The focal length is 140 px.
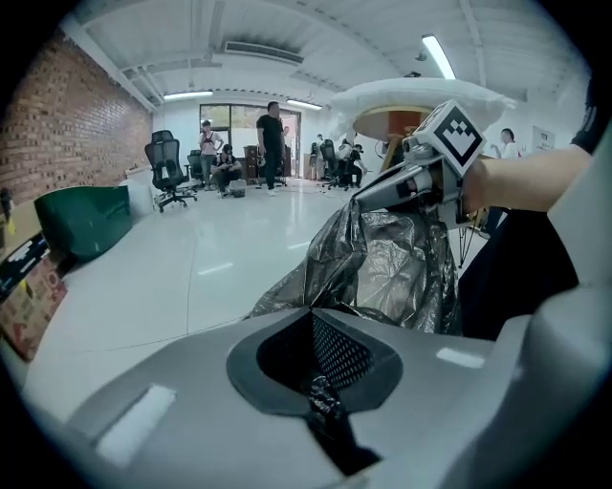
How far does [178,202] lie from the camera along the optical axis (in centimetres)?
203.8

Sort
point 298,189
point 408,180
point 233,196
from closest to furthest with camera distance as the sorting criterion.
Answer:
point 408,180 < point 233,196 < point 298,189

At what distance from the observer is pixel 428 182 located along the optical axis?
0.134 meters

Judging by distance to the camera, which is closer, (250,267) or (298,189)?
(250,267)

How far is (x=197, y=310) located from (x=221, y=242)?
574 millimetres

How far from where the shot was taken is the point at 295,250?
0.886 metres

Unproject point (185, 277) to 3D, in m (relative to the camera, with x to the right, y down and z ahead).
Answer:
(-0.624, 0.190, 0.598)

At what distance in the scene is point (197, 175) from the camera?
3148mm

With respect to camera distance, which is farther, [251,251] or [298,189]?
[298,189]

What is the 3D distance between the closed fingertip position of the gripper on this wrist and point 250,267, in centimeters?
68.3

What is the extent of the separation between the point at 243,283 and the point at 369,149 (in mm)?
4274

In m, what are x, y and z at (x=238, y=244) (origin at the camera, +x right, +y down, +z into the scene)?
(-0.465, 0.031, 0.913)

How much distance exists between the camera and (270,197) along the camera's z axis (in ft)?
7.365

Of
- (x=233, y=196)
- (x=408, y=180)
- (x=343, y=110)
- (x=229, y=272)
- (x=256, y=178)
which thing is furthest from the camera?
(x=256, y=178)

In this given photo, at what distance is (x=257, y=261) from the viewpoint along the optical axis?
76.7 centimetres

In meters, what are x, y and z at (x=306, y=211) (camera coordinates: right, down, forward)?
(-0.016, -0.327, 1.603)

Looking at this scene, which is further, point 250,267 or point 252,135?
point 252,135

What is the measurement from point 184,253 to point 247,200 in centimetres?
148.2

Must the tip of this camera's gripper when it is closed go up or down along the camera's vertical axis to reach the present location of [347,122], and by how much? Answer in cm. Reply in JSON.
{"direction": "up", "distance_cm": 60.2}

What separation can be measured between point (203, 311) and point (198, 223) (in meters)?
1.101

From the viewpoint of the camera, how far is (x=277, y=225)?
4.007ft

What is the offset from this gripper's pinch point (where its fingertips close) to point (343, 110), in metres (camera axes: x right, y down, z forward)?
(0.136, -0.579, 0.344)

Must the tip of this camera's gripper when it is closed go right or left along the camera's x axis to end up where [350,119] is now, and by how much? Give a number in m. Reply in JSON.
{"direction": "right", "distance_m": 0.179}

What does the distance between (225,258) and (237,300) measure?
34.4cm

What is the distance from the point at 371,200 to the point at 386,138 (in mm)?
819

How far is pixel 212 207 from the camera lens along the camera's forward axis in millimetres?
1702

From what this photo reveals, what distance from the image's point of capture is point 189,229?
3.568 feet
